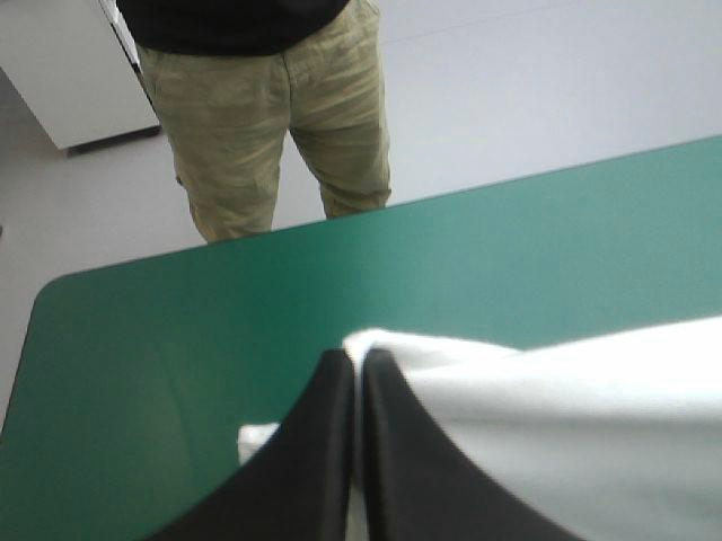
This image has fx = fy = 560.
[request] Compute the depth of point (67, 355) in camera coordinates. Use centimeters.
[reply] 58 centimeters
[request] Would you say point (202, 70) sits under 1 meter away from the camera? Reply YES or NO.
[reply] YES
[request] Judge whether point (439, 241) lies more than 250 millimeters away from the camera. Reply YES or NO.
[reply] YES
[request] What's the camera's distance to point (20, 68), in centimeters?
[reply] 174 centimeters
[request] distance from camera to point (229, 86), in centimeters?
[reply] 77 centimeters
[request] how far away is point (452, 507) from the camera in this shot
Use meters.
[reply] 0.06 meters
